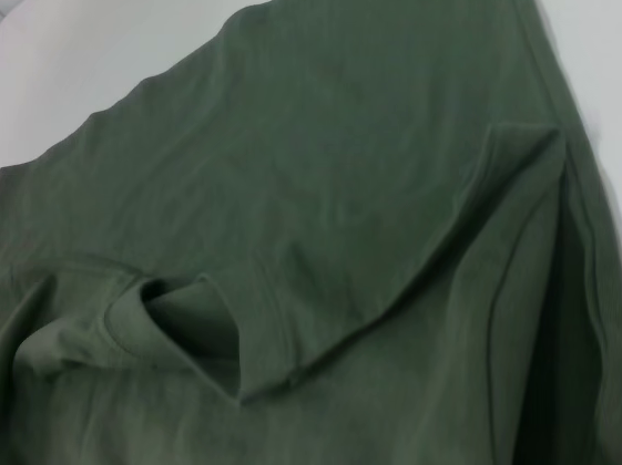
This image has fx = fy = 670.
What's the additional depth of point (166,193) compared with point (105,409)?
by 9.3 centimetres

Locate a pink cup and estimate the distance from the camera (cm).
I can't tell, because I don't see any pink cup.

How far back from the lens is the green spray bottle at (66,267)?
I don't see a green spray bottle.

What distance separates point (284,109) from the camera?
42.9 centimetres from the camera.

